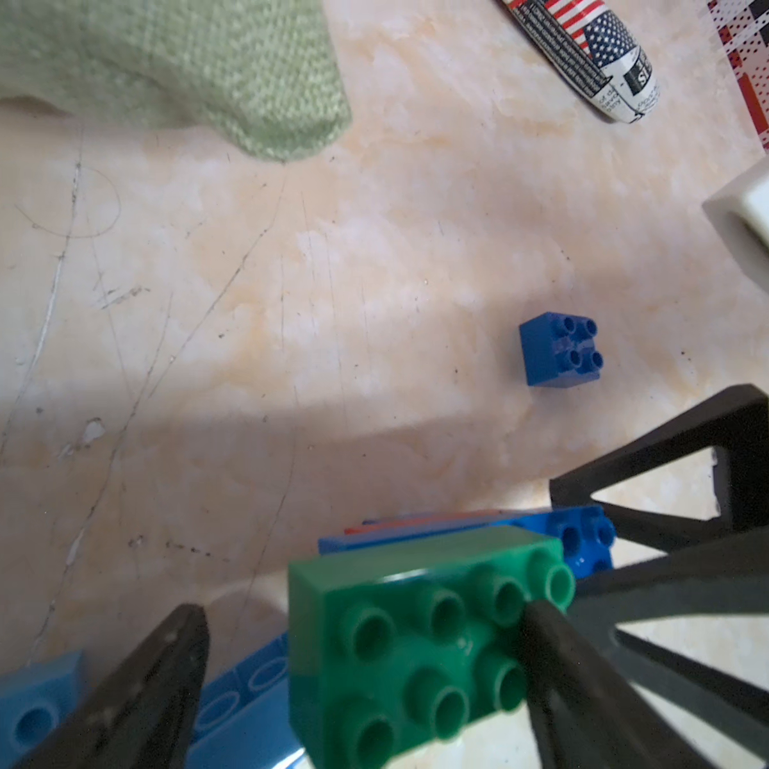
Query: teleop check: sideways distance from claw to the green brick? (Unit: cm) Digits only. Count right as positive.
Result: 0.9
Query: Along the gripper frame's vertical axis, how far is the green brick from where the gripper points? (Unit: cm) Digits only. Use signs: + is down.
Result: -1.6
